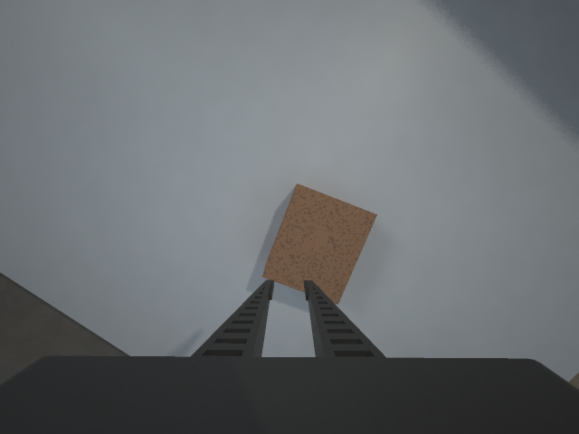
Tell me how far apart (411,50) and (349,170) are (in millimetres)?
204

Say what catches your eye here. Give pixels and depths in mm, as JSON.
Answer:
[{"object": "box", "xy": [318, 242], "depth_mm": 317}]

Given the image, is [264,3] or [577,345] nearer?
[264,3]

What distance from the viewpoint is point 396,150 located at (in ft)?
1.191

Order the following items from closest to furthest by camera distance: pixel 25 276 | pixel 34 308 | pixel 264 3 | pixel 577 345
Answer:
1. pixel 264 3
2. pixel 25 276
3. pixel 577 345
4. pixel 34 308

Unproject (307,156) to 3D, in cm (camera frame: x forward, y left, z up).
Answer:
(36.2, -2.9, 9.9)

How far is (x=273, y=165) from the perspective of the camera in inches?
14.31

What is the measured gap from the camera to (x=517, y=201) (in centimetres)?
37.6

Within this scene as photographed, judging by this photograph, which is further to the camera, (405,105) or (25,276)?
(25,276)

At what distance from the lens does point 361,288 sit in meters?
0.393

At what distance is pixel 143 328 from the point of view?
0.397 meters

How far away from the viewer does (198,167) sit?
1.188 feet

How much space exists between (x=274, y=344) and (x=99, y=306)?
0.319m

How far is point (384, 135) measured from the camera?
359 millimetres

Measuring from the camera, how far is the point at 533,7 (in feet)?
1.109

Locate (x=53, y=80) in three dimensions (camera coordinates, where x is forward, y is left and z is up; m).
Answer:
(0.342, 0.365, 0.212)

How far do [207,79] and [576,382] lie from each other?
2562 mm

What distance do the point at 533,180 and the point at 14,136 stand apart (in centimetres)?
85.3
